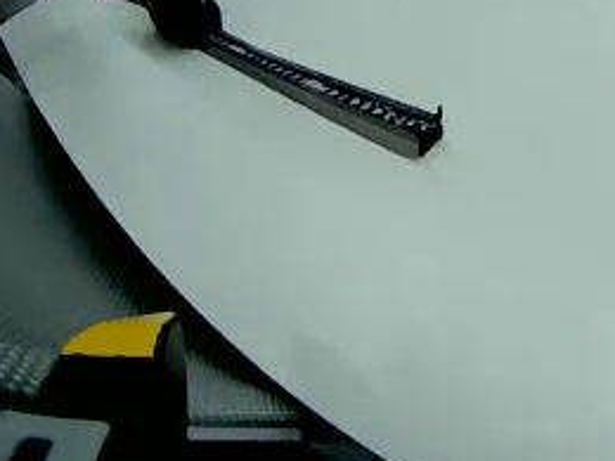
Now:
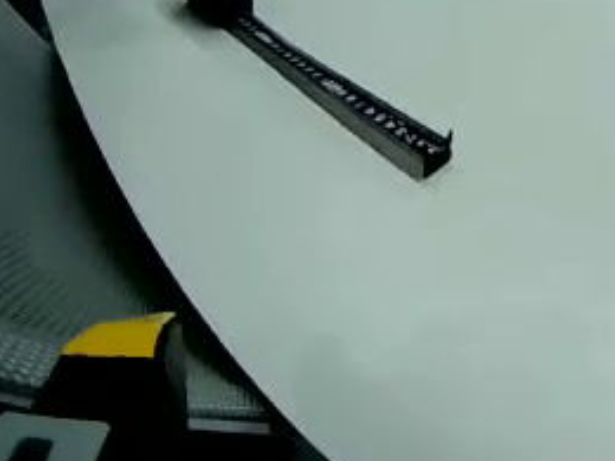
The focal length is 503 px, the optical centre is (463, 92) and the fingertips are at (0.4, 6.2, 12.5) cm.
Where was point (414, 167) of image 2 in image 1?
[407, 147]
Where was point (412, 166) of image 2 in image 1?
[405, 147]
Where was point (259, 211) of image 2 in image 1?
[253, 212]
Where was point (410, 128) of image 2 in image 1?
[398, 111]
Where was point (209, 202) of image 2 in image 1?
[201, 210]
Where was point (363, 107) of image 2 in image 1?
[347, 99]
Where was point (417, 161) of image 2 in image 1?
[410, 142]
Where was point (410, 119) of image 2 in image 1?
[396, 102]
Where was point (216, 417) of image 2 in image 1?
[240, 424]
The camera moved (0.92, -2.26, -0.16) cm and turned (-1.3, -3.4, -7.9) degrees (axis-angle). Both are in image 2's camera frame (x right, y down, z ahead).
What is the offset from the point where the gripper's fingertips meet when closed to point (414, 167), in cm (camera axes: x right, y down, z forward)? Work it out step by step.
Same point in image 1: (407, 147)
Lens distortion: small
With the camera's turn undone = (407, 147) rotated by (1.3, 3.4, 7.9) degrees = (431, 129)
Parallax in y = 129 - 167 = -38 px
Pixels from centre = 129 - 92 = 37 px
Depth = (focal length * move down - pixels from centre * move ahead) / parallax = (503 * (-2.26) - 37 * (-0.16)) / (-38) = (-1136.78 - (-5.92)) / (-38) = -1130.86 / (-38) = 29.8 cm
Right of the camera = (x - centre x) * depth / focal length = (414 - 463) * 29.8 / 503 = -2.9 cm
Down from the camera = (y - centre y) * depth / focal length = (167 - 92) * 29.8 / 503 = 4.4 cm
From the fingertips = (right, down, depth) - fingertips = (-2.9, 4.4, 29.8) - (0.4, 6.2, 12.5) = (-3.3, -1.8, 17.3) cm
If I closed now, would that point be between the fingertips? no
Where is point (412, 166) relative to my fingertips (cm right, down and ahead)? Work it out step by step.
Same point in image 1: (405, 147)
Lens distortion: small
With the camera's turn undone = (405, 147) rotated by (1.3, 3.4, 7.9) degrees = (429, 129)
Parallax in y = 129 - 166 = -37 px
Pixels from centre = 129 - 92 = 37 px
Depth = (focal length * move down - pixels from centre * move ahead) / parallax = (503 * (-2.26) - 37 * (-0.16)) / (-37) = (-1136.78 - (-5.92)) / (-37) = -1130.86 / (-37) = 30.6 cm
Right of the camera = (x - centre x) * depth / focal length = (412 - 463) * 30.6 / 503 = -3.1 cm
Down from the camera = (y - centre y) * depth / focal length = (166 - 92) * 30.6 / 503 = 4.5 cm
From the fingertips = (right, down, depth) - fingertips = (-3.1, 4.5, 30.6) - (0.4, 6.2, 12.5) = (-3.5, -1.7, 18.1) cm
If I closed now, would that point be between the fingertips? no
